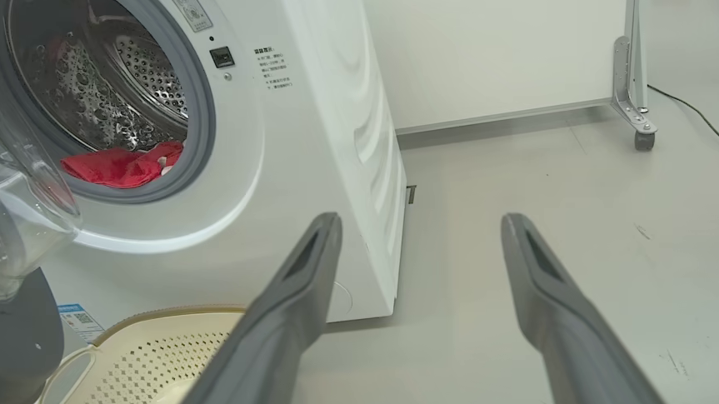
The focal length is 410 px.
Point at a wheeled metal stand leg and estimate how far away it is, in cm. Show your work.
Pixel: (629, 112)
Edges: (614, 49), (644, 150)
Size in pixels = sqrt((644 - 614)^2 + (150 - 49)^2) = 105 px
Physical size: about 24.5 cm
Depth = focal length * physical size / size in pixels = 410 * 24.5 / 105 = 95.7 cm
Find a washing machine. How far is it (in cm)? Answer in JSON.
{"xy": [156, 7], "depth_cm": 40.2}
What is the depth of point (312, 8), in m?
0.46
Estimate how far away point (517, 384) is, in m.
0.52
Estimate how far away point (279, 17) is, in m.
0.39
